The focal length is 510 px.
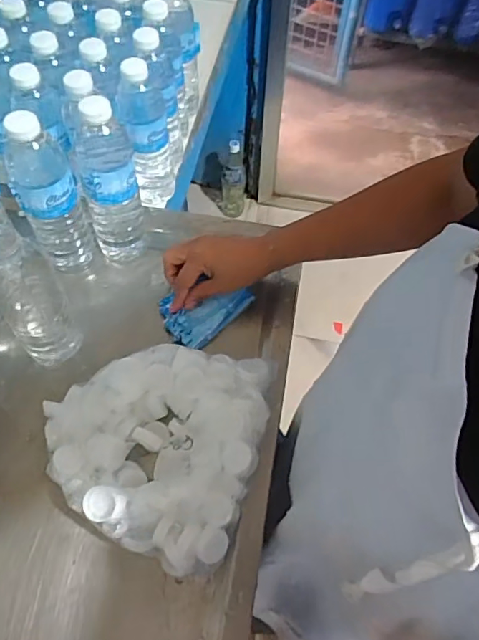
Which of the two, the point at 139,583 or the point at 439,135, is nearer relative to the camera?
the point at 139,583

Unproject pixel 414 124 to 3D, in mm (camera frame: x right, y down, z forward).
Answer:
(743, -831, 2150)

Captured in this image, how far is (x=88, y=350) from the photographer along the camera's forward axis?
60.7 centimetres

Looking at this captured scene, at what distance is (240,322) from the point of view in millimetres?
623

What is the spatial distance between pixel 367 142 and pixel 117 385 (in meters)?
1.883

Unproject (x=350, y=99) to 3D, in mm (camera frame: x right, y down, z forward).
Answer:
(475, -944, 2162)

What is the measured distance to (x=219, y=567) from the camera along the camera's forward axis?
1.581 feet

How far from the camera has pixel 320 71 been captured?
2.084 metres

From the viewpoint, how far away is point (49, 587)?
19.07 inches

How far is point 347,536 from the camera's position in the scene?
1.162 ft

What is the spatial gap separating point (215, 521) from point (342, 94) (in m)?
2.097

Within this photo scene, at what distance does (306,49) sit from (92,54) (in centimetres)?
176.4

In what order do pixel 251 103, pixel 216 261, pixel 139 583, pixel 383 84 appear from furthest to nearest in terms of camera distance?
pixel 383 84
pixel 251 103
pixel 216 261
pixel 139 583

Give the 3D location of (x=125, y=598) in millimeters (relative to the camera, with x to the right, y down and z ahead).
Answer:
(-106, 260, 480)

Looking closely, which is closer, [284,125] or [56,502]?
[56,502]

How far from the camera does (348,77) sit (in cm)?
217.5

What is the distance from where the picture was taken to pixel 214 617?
46.5 centimetres

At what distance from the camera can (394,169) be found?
2028mm

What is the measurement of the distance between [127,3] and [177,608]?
2.343 ft

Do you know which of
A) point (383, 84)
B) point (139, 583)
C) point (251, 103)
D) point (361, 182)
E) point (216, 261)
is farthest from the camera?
point (383, 84)

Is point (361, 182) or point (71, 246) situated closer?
point (71, 246)

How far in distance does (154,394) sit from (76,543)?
0.524 ft

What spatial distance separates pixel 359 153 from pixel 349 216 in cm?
165.6
